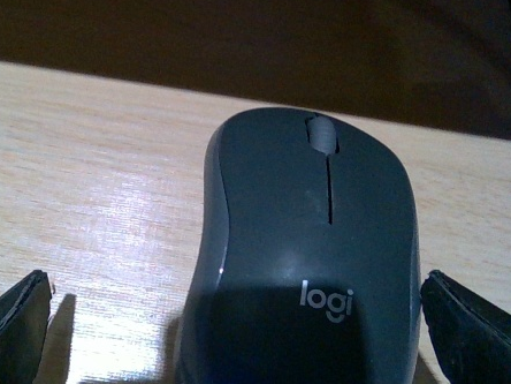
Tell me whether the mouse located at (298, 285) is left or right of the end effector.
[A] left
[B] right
B
